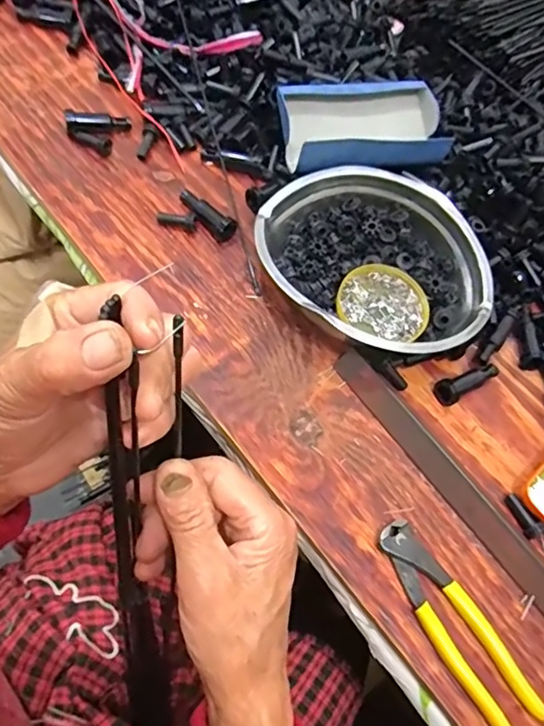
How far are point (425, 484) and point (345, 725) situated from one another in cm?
29.9

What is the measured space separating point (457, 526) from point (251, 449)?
184 mm

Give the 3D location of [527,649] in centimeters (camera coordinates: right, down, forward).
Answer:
(19.7, 22.1, 43.8)

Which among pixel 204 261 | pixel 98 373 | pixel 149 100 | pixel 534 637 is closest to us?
pixel 98 373

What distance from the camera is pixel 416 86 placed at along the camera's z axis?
0.612m

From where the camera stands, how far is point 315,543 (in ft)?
1.469

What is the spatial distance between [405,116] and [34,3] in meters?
0.463

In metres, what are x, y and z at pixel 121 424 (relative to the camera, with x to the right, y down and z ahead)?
(-0.066, 0.027, 0.249)

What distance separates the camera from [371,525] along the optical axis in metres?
0.461

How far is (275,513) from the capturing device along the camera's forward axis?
286 millimetres

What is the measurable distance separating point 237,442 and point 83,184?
310 mm

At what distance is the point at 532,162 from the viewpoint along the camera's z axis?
60.1 cm

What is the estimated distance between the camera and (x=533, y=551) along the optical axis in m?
0.461

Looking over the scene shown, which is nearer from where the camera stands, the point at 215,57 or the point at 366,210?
the point at 366,210

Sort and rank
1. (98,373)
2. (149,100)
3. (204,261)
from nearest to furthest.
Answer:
1. (98,373)
2. (204,261)
3. (149,100)

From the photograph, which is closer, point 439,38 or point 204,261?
point 204,261

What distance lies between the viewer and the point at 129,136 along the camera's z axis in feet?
2.011

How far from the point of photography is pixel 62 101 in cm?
63.0

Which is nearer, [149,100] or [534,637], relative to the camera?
[534,637]

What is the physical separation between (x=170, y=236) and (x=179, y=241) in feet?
0.037

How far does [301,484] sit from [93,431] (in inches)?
8.97

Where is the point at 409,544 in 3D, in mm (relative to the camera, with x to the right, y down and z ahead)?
(109, 144, 449)

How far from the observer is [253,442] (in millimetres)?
474
